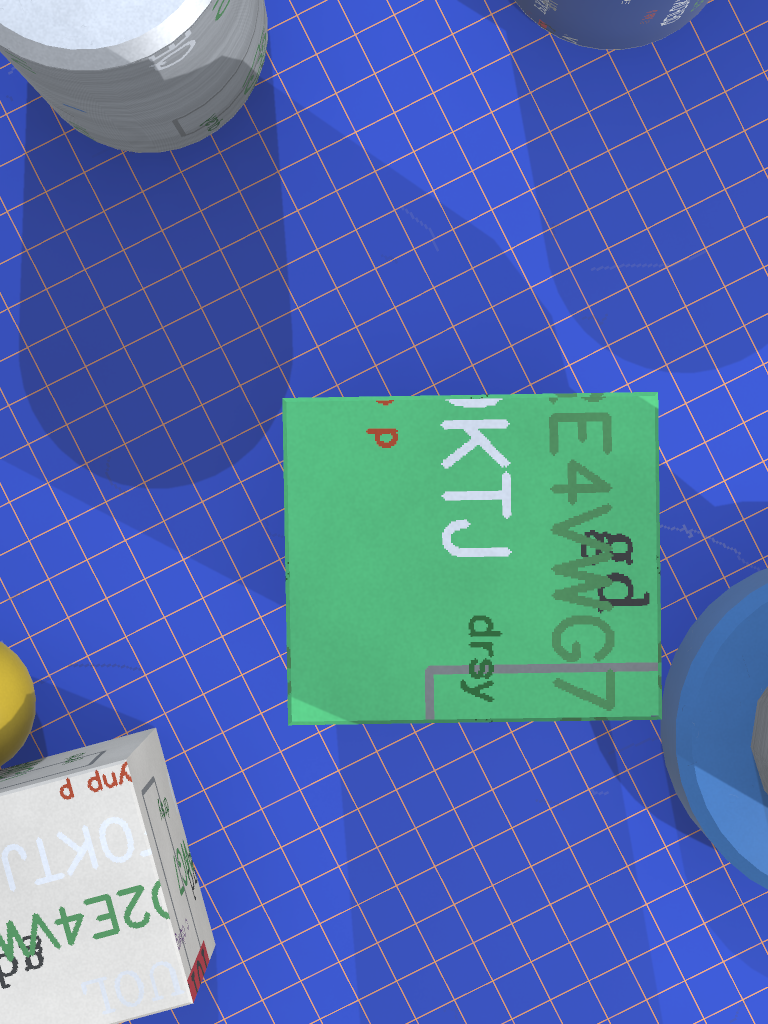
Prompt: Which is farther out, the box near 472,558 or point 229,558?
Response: point 229,558

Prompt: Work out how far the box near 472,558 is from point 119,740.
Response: 8.6 inches

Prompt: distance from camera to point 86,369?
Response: 19.9 inches

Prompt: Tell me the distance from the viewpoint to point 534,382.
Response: 19.9 inches

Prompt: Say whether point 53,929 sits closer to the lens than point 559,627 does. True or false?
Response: false

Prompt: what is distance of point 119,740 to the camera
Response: 19.6 inches

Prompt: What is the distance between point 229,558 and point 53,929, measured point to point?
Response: 4.8 inches

